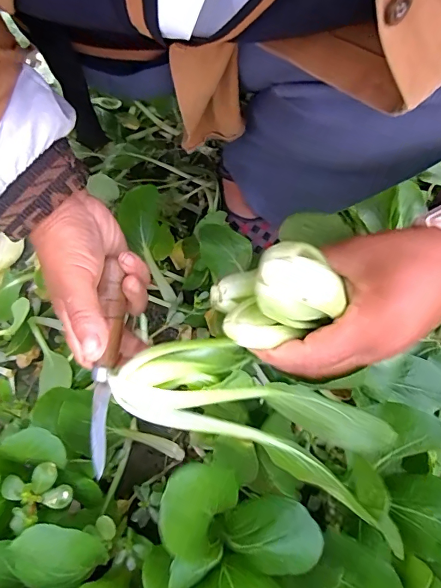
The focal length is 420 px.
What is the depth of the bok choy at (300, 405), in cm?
29.0
